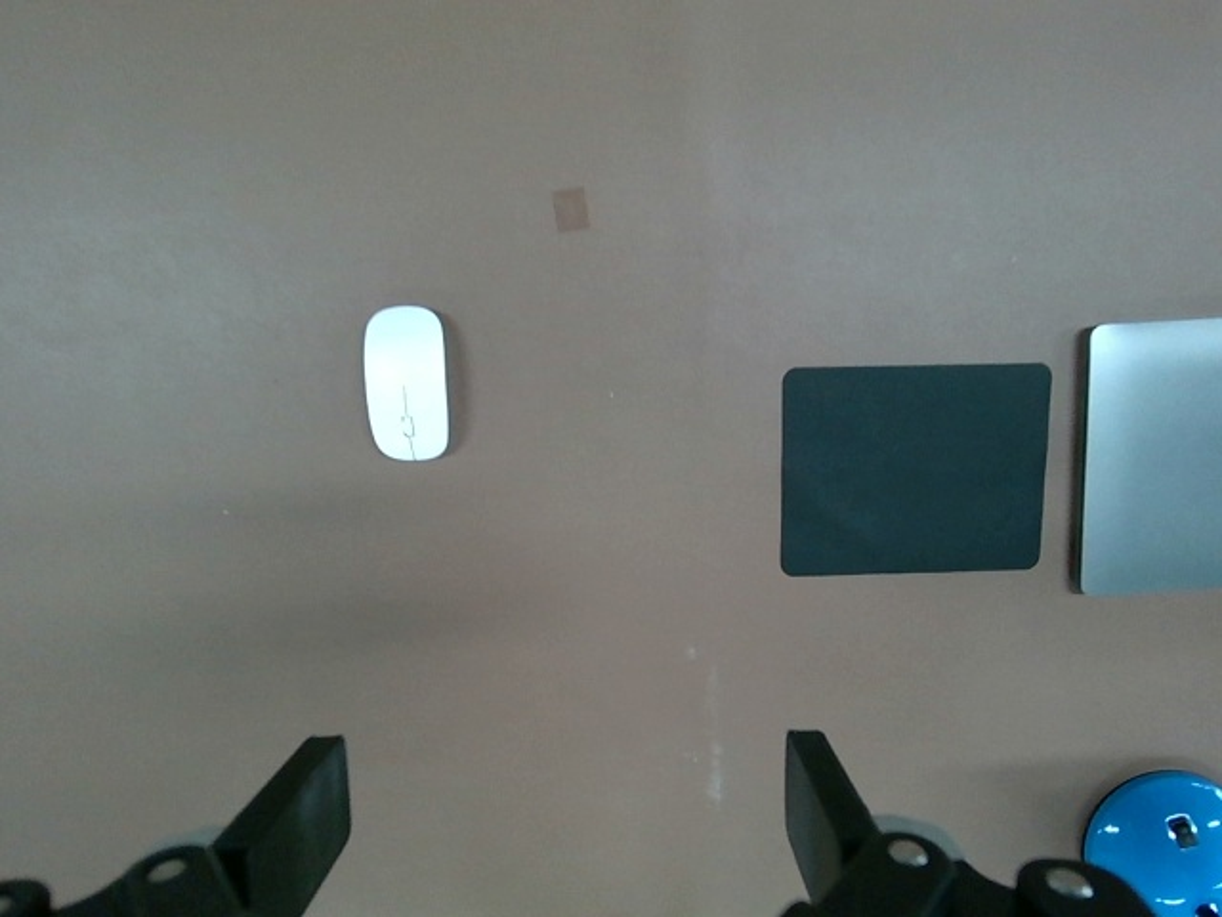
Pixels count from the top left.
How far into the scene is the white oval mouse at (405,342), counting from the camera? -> Estimated at 53.6cm.
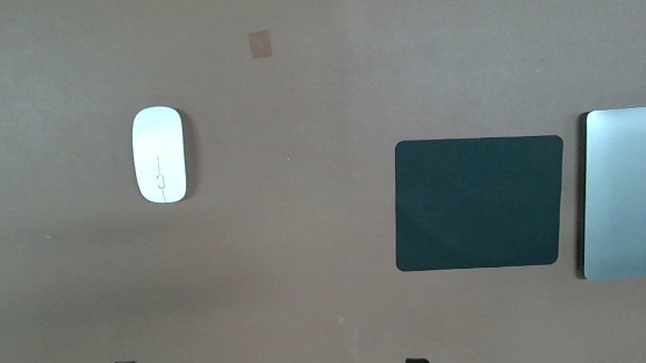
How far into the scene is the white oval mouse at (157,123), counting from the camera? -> Estimated at 52.0cm.
